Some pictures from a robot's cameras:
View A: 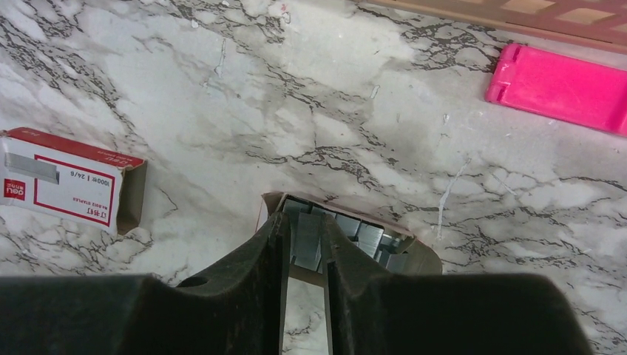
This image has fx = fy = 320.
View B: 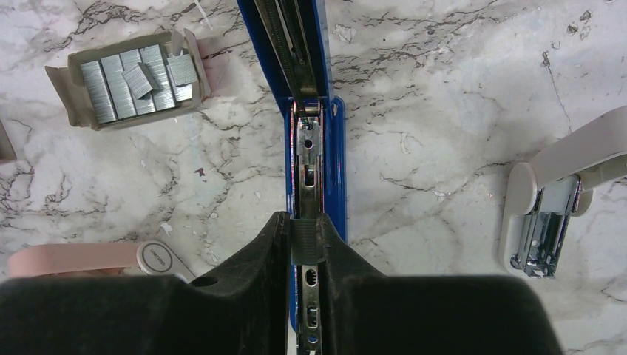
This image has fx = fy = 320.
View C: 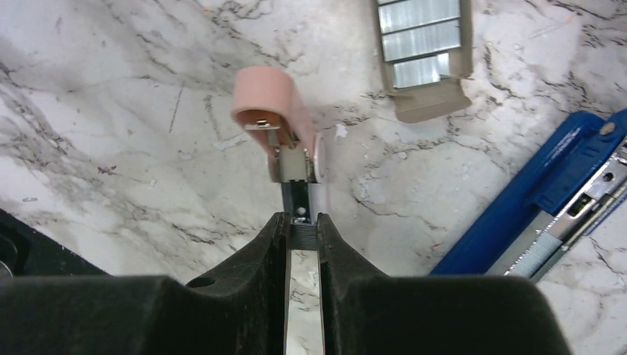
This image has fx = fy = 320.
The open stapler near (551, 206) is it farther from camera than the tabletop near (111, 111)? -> nope
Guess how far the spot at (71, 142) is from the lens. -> 20.4cm from the camera.
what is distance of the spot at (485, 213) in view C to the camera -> About 17.0cm.
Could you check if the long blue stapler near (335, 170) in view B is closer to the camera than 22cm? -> yep
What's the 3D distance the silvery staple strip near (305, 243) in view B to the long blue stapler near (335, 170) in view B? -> 4.4cm or so.
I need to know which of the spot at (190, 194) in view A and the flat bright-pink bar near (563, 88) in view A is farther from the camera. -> My answer is the spot at (190, 194) in view A.
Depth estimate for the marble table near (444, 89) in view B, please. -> Close to 16.4cm.
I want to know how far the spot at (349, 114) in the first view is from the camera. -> It's about 15.4cm away.
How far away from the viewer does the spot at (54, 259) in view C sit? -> Close to 23.5cm.
